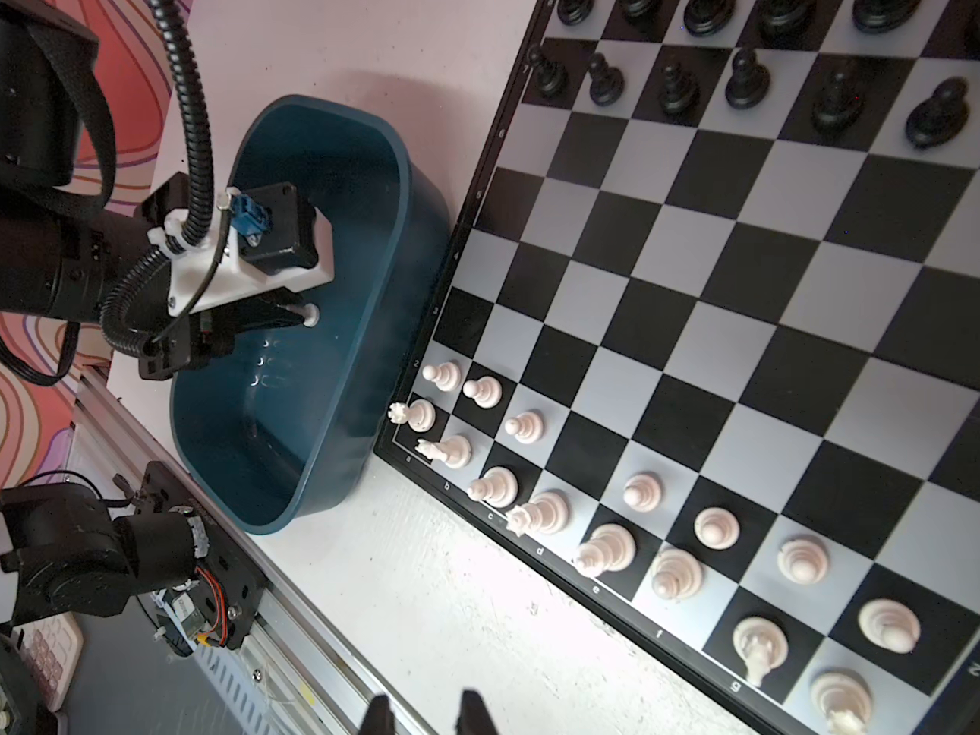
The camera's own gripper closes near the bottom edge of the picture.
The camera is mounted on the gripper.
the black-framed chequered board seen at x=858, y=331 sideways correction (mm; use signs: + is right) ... +169
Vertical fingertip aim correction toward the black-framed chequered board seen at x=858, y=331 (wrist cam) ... up
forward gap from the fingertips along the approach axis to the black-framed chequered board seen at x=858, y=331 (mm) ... 125
